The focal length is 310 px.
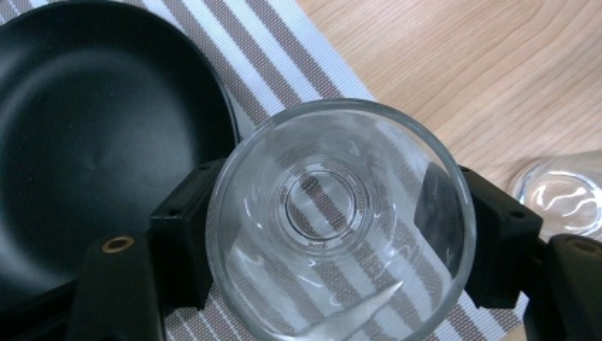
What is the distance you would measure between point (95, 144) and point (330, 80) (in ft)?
0.543

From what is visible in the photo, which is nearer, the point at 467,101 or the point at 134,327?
the point at 134,327

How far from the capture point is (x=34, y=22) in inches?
7.79

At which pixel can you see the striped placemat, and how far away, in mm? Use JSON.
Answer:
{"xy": [284, 49], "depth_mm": 205}

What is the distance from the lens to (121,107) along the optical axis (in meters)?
0.209

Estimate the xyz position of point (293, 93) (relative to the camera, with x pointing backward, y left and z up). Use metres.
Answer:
(-0.203, 0.005, 0.051)

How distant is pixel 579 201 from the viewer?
0.179m

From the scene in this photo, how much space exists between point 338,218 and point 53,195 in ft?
0.644

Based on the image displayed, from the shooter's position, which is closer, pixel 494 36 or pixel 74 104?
pixel 494 36

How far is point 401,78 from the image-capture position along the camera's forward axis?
19.6 cm

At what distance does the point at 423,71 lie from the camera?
0.194 metres

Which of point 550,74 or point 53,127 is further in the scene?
point 53,127

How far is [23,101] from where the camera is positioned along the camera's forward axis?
212mm

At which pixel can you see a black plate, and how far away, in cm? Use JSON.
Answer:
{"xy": [92, 142], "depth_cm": 21.1}

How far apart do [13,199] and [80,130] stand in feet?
0.220

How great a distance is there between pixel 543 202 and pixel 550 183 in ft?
0.039

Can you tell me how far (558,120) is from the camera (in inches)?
7.25

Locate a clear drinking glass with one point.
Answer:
(341, 219)

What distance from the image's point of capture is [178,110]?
0.203 meters

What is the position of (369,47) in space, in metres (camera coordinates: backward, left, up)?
(-0.199, -0.044, 0.080)
